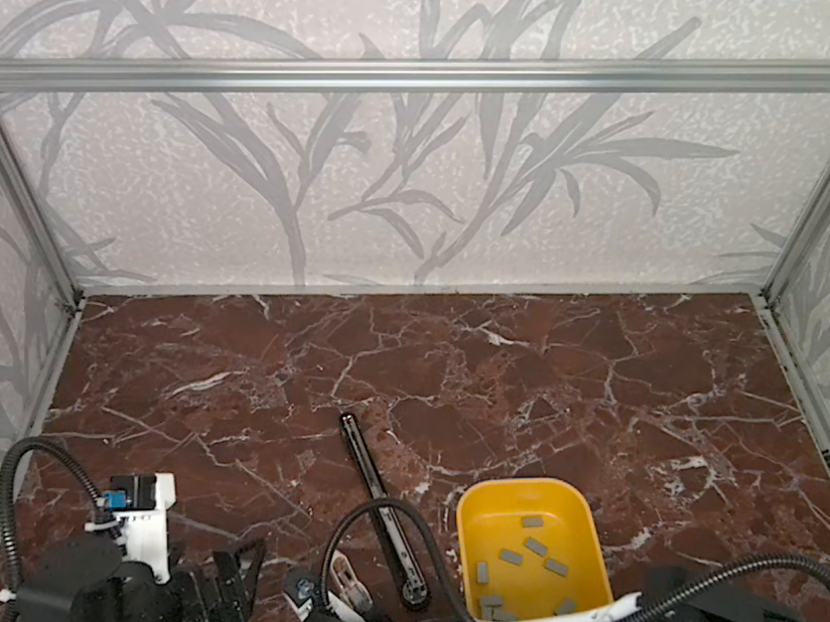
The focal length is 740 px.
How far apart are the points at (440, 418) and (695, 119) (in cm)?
55.7
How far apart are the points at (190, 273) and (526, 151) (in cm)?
58.4
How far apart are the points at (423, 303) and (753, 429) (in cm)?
53.3
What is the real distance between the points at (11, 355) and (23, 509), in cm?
25.8
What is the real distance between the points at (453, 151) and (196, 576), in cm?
72.0
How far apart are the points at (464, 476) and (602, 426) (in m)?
0.222
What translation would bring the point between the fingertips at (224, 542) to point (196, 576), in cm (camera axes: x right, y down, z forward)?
0.2, 0.0, -10.7
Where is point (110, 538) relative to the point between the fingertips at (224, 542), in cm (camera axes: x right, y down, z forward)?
-4.6, -4.6, -17.0
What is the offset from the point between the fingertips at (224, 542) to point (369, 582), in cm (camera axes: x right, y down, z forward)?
13.5, 9.9, 20.0
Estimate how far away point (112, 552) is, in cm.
53.3
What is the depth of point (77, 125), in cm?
103.4
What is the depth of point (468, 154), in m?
1.087
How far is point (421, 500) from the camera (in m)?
0.996
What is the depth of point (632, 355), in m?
1.160
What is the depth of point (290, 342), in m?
1.174
